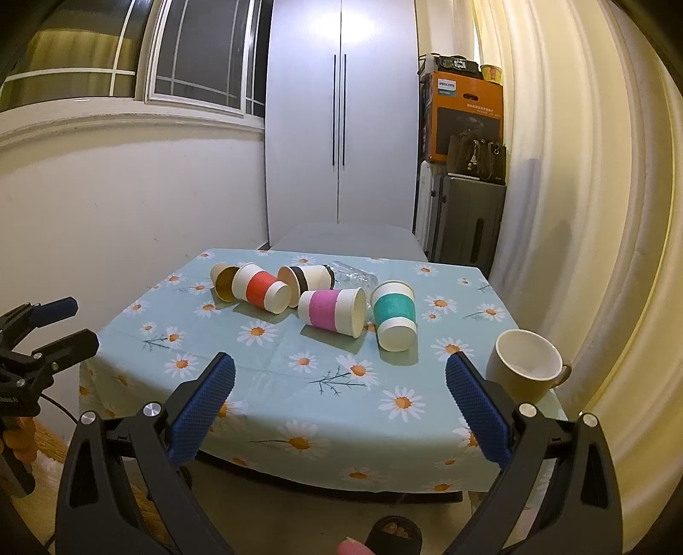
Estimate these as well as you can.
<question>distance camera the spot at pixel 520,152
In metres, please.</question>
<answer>0.836 metres.</answer>
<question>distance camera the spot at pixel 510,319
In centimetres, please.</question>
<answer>42.4 centimetres.</answer>
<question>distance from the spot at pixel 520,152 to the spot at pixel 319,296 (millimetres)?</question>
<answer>1116 millimetres.</answer>
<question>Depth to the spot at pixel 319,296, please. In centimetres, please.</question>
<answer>39.2 centimetres.</answer>
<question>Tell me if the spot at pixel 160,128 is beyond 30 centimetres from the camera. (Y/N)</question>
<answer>Y.</answer>
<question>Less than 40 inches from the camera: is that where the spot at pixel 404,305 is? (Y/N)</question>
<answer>Y.</answer>
